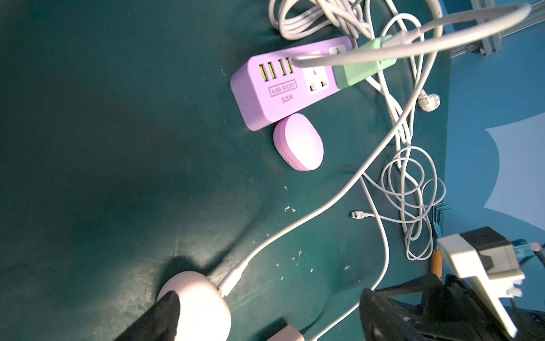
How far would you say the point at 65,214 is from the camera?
111 mm

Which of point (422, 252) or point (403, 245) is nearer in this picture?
point (403, 245)

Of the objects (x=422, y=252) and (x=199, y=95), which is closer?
(x=199, y=95)

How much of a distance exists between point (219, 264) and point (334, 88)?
0.199 metres

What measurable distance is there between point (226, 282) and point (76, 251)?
98 mm

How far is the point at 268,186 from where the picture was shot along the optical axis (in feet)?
0.639

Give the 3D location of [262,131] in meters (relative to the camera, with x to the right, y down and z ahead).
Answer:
(-0.006, -0.050, 0.188)

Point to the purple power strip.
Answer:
(274, 91)

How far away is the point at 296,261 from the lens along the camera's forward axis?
0.219 m

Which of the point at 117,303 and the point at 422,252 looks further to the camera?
the point at 422,252

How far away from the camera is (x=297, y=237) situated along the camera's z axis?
21.9cm

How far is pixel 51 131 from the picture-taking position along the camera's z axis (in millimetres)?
108

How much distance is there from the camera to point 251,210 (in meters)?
0.183

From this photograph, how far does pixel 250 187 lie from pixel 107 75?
0.125 metres

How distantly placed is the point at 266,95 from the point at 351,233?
224 mm

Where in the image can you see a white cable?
[326, 207]

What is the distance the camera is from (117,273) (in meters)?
0.126

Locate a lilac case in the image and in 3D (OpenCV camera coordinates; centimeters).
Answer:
(297, 141), at (2.8, -3.9, 18.3)

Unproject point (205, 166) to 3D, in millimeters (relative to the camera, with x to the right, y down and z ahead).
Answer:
(-52, -15, 157)

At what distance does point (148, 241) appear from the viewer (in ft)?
0.445

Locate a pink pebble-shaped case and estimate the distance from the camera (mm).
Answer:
(194, 304), 129 mm
